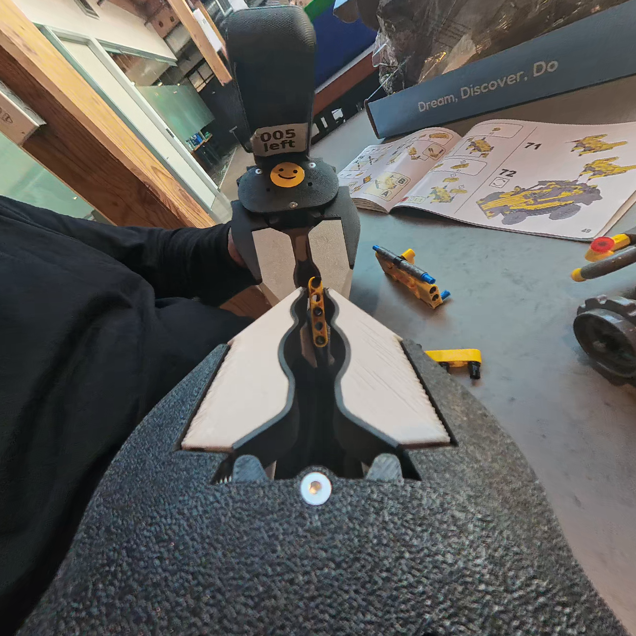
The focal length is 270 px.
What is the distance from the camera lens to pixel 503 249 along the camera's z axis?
0.647 feet

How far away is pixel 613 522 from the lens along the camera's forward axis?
0.100 meters

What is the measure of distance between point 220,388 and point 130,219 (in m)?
0.900

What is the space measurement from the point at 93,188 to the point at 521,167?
36.33 inches

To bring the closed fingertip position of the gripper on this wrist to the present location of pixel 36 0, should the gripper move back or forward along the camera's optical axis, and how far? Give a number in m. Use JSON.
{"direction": "forward", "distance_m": 2.710}

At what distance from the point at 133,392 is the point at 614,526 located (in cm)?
26.4

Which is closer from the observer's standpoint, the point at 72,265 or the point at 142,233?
the point at 72,265

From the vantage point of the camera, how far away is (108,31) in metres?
3.854

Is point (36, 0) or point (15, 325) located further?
point (36, 0)

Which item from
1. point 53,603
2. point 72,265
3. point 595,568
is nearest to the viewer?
point 53,603

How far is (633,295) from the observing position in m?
0.139

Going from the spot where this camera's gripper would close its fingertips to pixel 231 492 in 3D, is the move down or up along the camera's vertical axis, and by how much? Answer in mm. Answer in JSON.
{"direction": "down", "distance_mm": 47}

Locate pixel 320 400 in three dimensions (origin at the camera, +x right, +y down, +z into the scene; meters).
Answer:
(0.002, 0.061, 0.196)

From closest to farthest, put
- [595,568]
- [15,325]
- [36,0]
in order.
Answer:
[595,568], [15,325], [36,0]

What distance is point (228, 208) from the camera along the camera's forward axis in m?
3.951

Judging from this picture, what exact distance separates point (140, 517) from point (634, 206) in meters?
0.281

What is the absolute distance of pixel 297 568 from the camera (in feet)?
0.137

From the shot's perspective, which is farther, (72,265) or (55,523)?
(72,265)

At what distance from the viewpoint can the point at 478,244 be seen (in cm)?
21.2

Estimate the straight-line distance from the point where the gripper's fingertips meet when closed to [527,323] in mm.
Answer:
126

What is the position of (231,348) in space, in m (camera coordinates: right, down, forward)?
(-0.030, 0.011, 0.093)

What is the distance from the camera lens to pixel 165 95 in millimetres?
4879

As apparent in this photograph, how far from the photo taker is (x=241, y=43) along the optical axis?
0.410 feet

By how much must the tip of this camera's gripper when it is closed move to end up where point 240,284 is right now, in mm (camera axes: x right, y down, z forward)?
(-105, -32, 211)

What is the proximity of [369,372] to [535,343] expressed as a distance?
0.125 m

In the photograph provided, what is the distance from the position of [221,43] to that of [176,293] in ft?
18.485

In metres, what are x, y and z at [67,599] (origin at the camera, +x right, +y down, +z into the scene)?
(-0.039, 0.044, 0.041)
